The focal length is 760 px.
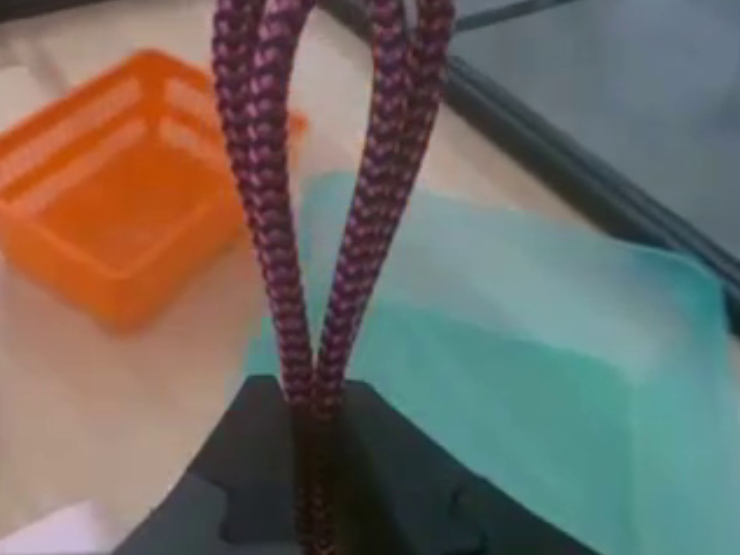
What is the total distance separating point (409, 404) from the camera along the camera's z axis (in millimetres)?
363

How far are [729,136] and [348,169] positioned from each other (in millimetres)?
2244

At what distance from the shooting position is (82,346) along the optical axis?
34.3cm

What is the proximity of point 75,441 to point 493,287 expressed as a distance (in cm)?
21.6

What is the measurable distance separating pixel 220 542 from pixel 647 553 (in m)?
0.316

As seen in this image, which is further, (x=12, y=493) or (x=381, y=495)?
(x=12, y=493)

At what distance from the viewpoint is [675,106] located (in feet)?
8.195

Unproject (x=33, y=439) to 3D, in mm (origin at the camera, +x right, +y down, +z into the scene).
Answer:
(-143, 69, 304)

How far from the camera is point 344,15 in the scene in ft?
1.973

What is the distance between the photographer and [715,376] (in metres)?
0.335

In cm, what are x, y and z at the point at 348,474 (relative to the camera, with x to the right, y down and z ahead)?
(-0.2, 2.1, 8.1)

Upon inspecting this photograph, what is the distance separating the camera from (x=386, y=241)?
9.5 centimetres

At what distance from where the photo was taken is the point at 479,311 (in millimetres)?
406

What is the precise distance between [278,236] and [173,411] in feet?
0.848

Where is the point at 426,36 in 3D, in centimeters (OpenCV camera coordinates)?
(0.6, -2.7, 8.9)

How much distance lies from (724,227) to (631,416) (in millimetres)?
1897

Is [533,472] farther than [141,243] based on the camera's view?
No

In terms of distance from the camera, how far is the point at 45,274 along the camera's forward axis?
34.5 centimetres

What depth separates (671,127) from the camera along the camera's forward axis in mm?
2416

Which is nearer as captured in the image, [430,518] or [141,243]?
[430,518]

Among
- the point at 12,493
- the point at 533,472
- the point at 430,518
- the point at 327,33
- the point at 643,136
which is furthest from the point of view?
the point at 643,136

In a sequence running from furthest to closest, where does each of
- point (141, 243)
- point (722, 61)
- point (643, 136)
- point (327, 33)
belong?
point (722, 61) → point (643, 136) → point (327, 33) → point (141, 243)

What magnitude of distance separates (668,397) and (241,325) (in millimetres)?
199
